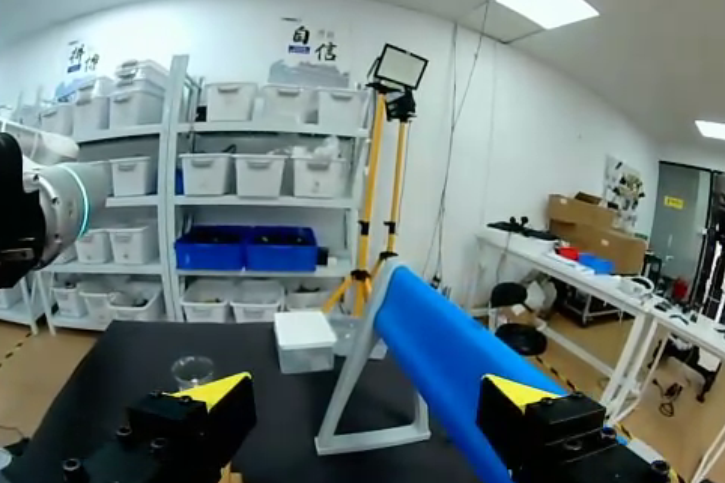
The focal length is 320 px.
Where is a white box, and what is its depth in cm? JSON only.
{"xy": [306, 342], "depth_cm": 54.0}
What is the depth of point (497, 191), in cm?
272.0
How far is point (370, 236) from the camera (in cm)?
244.1
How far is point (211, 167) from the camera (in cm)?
149.6
